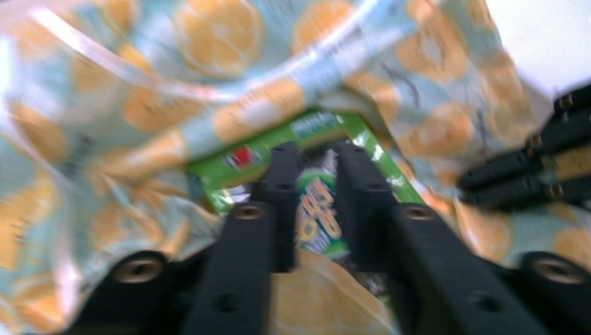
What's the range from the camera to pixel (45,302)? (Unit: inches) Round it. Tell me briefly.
It's about 6 inches away.
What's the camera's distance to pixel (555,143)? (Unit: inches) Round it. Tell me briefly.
Its depth is about 6 inches.
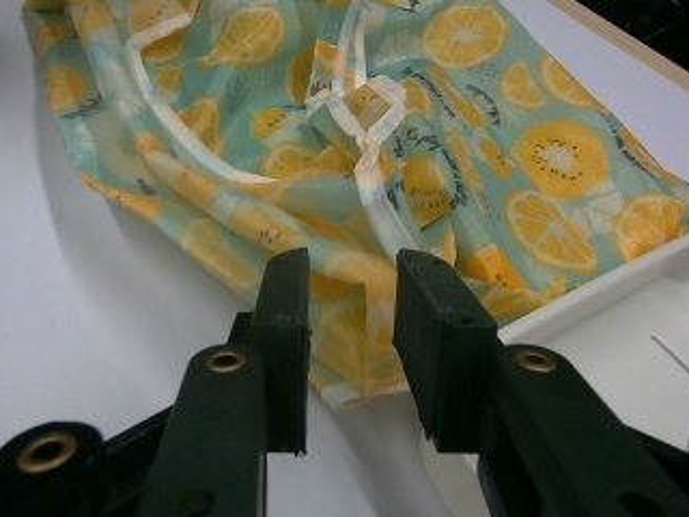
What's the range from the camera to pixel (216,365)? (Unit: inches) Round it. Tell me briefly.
It's about 3 inches away.
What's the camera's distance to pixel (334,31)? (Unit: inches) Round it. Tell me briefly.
Its depth is about 10 inches.
